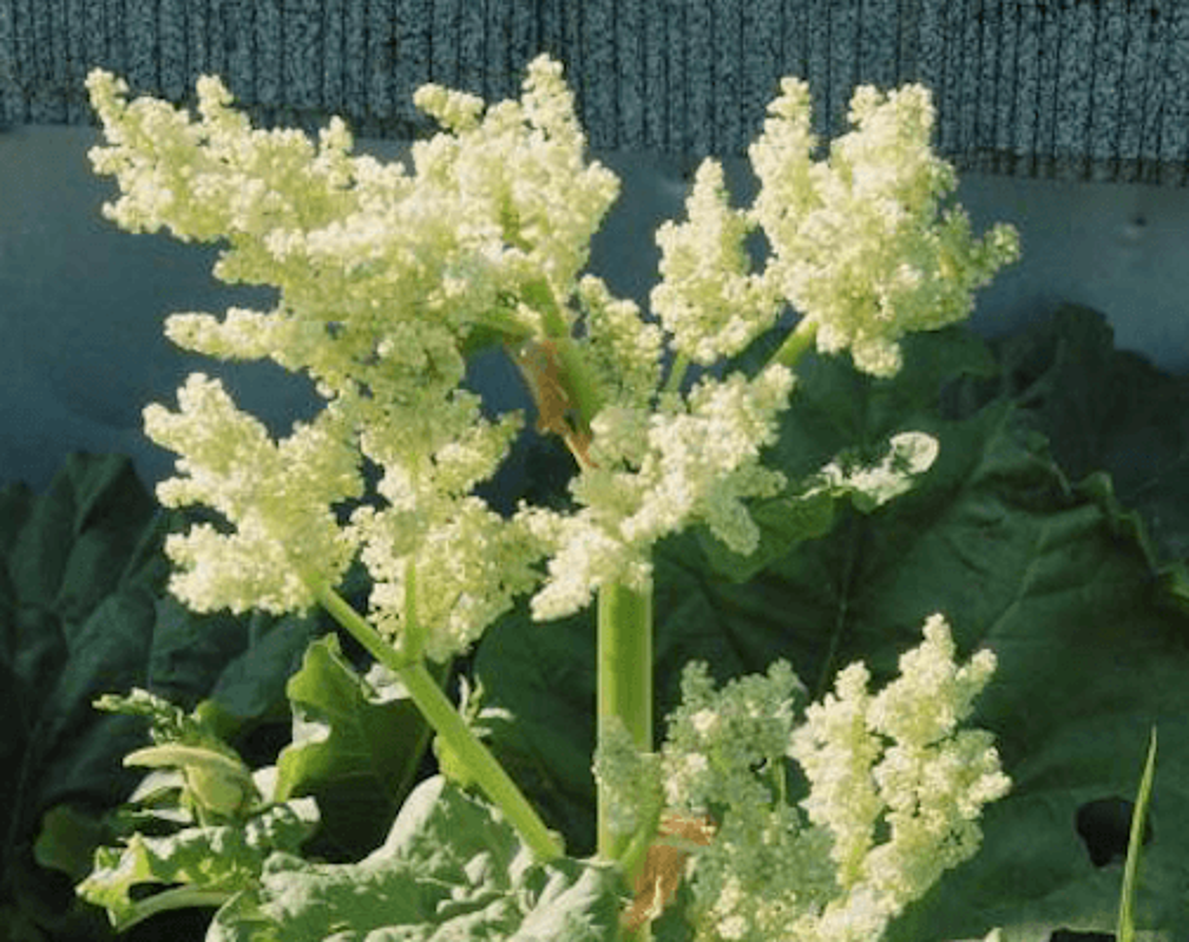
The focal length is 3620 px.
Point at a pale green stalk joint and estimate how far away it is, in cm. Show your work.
Location: (623, 681)
Opposite edges: (616, 858), (628, 589)
Size in pixels = sqrt((628 - 616)^2 + (858 - 589)^2) = 269 px
Real size ≈ 11.8 cm
Depth = focal length * real size / size in pixels = 3620 * 11.8 / 269 = 158.8 cm
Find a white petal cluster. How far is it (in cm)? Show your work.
Location: (520, 291)
Opposite edges: (152, 411), (1008, 256)
Size in pixels = sqrt((1008 - 152)^2 + (411 - 256)^2) = 870 px
Real size ≈ 35.3 cm
Depth = focal length * real size / size in pixels = 3620 * 35.3 / 870 = 146.9 cm
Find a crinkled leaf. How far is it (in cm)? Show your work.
Location: (194, 860)
Opposite edges: (81, 895), (317, 820)
Size in pixels = sqrt((317 - 81)^2 + (895 - 820)^2) = 248 px
Real size ≈ 12.0 cm
Depth = focal length * real size / size in pixels = 3620 * 12.0 / 248 = 175.2 cm
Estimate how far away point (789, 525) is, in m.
1.61
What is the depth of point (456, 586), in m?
1.51
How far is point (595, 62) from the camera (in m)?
2.23
